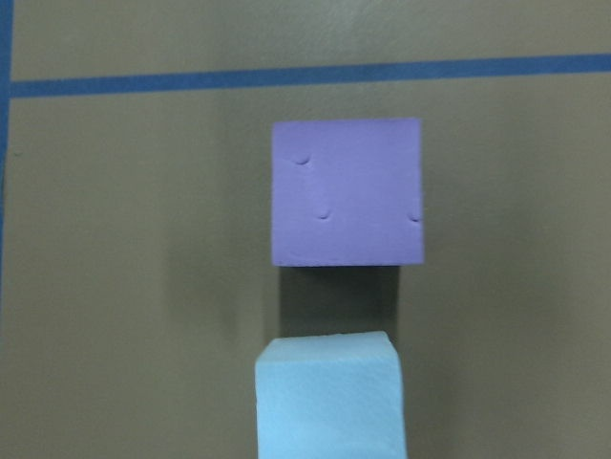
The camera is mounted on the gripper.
| the purple block at x=347, y=198 depth value | 7 inches |
